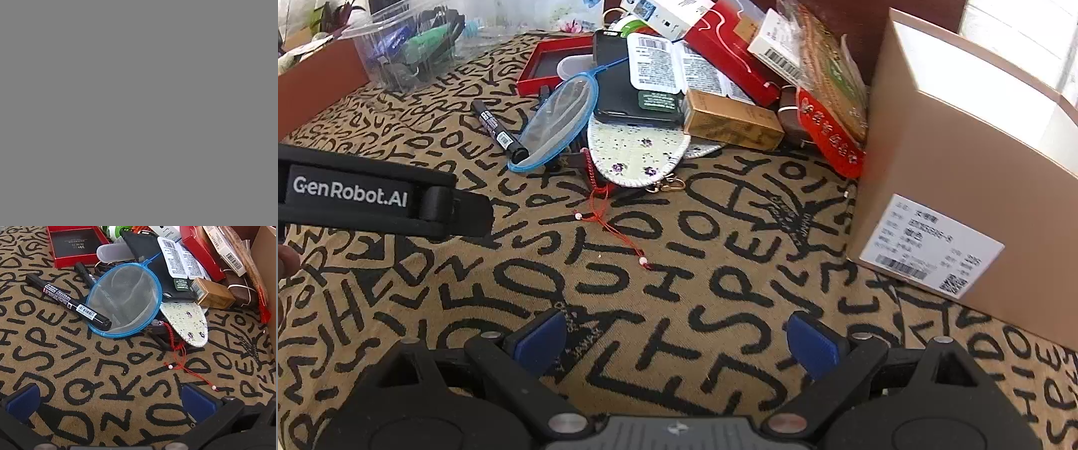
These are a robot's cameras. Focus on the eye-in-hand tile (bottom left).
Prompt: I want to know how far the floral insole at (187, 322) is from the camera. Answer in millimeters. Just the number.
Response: 248

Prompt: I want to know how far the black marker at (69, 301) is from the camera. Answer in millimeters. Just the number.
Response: 240

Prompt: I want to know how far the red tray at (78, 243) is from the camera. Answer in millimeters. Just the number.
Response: 350

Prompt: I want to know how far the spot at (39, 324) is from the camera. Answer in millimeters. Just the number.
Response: 225

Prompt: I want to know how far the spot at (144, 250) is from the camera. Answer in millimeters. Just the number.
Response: 272

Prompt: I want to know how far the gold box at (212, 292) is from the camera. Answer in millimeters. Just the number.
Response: 275

